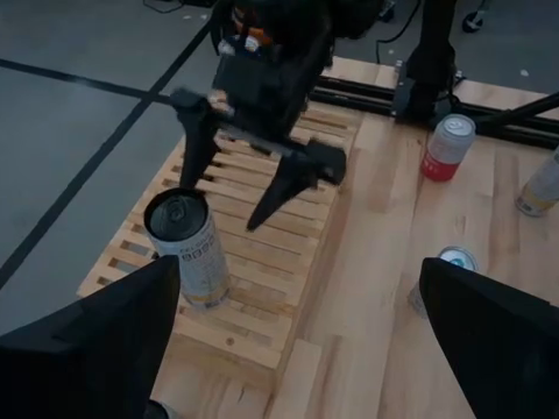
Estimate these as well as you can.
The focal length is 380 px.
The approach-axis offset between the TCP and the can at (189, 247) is 7.4 inches.
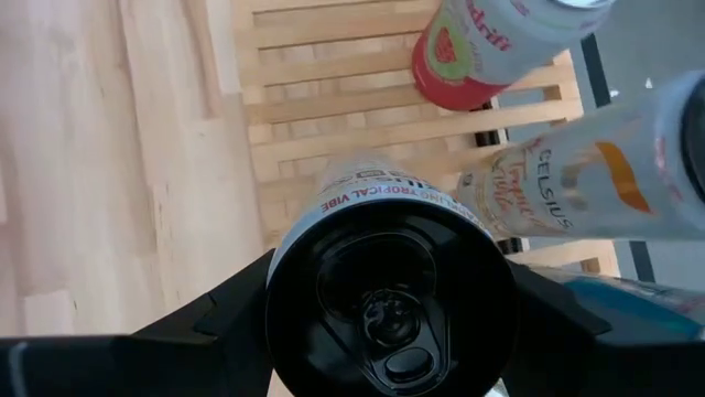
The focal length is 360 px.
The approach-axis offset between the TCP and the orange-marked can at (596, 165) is 1.2 inches.
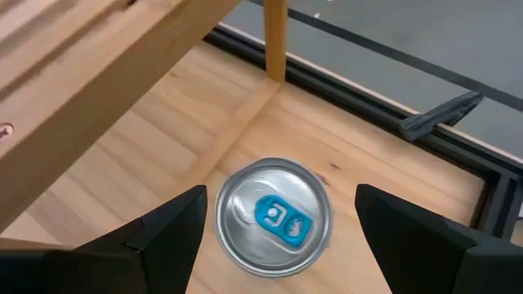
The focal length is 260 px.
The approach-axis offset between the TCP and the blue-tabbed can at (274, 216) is 2.9 inches.
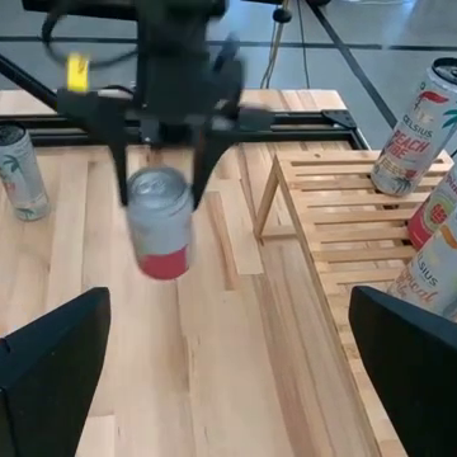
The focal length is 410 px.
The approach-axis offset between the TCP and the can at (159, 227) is 10.1 inches.
